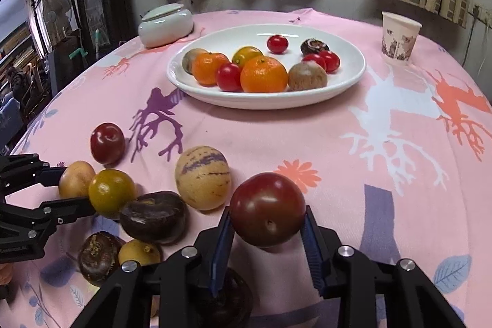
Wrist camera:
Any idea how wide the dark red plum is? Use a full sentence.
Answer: To fit around the dark red plum, the fingers should spread 3.9 cm.
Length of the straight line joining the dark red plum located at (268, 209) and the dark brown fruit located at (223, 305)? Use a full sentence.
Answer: The direct distance between the dark red plum and the dark brown fruit works out to 5.4 cm.
